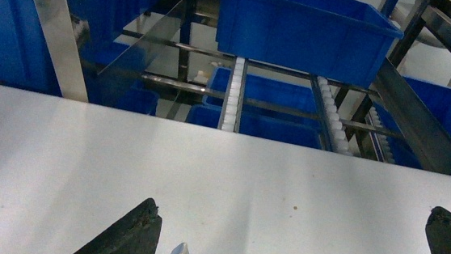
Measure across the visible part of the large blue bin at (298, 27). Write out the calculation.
Real size ~ 43.1 cm
Edge pixels: (221, 6), (386, 52)
Size in pixels = sqrt((386 - 221)**2 + (52 - 6)**2) = 171 px
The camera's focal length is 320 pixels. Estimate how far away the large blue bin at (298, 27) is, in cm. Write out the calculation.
Distance = focal length * real size / size in pixels = 320 * 43.1 / 171 = 80.7 cm
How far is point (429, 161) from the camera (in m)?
0.67
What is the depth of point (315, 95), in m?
0.83
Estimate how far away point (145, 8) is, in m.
0.90
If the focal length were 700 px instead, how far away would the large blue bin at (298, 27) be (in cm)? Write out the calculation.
Distance = focal length * real size / size in pixels = 700 * 43.1 / 171 = 176.4 cm
